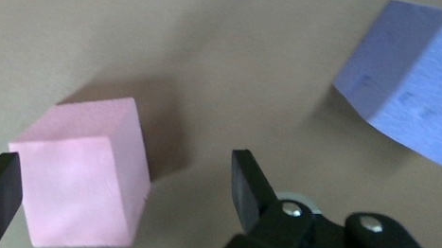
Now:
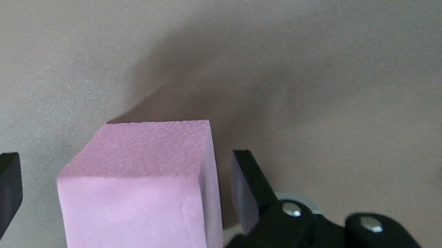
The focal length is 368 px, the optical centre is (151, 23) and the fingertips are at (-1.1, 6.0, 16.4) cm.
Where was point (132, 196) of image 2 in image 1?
[64, 154]
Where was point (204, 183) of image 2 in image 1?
[120, 141]
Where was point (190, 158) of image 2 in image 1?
[108, 124]
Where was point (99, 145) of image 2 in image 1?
[46, 121]
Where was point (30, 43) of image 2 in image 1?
out of view
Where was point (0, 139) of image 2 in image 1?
out of view
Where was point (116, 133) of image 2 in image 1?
[61, 112]
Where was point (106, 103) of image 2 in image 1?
[53, 89]
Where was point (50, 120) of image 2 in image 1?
[11, 105]
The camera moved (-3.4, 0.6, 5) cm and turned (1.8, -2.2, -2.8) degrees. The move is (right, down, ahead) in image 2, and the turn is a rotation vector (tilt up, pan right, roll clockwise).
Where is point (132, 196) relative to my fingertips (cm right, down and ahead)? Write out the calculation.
Same point in image 1: (64, 154)
Lens distortion: small
Corrected for the turn = (64, 154) rotated by (-1.8, 2.2, 2.8) degrees = (71, 162)
Parallax in x = 71 - 132 = -61 px
Pixels from centre = 71 - 151 = -80 px
Depth = (focal length × move right - pixels from centre × move ahead) / parallax = (368 × (-3.4) - (-80) × 5) / (-61) = (-1251.2 - (-400)) / (-61) = -851.2 / (-61) = 14.0 cm
Right of the camera = (x - centre x) × depth / focal length = (132 - 151) × 14.0 / 368 = -0.7 cm
Down from the camera = (y - centre y) × depth / focal length = (196 - 23) × 14.0 / 368 = 6.6 cm
Offset = (right, down, depth) - fingertips = (-0.7, 6.6, 14.0) - (-1.1, 6.0, 16.4) = (0.4, 0.6, -2.4) cm
Between the fingers? maybe
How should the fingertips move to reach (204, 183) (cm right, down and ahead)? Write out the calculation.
Same point in image 1: (120, 141)
Lens distortion: small
Corrected for the turn = (120, 141) rotated by (-1.8, 2.2, 2.8) degrees = (128, 152)
Parallax in x = 128 - 204 = -76 px
Pixels from centre = 128 - 151 = -23 px
Depth = (focal length × move right - pixels from centre × move ahead) / parallax = (368 × (-3.4) - (-23) × 5) / (-76) = (-1251.2 - (-115)) / (-76) = -1136.2 / (-76) = 15.0 cm
Right of the camera = (x - centre x) × depth / focal length = (204 - 151) × 15.0 / 368 = 2.2 cm
Down from the camera = (y - centre y) × depth / focal length = (183 - 23) × 15.0 / 368 = 6.5 cm
Offset = (right, down, depth) - fingertips = (2.2, 6.5, 15.0) - (-1.1, 6.0, 16.4) = (3.3, 0.5, -1.4) cm
Between the fingers? maybe
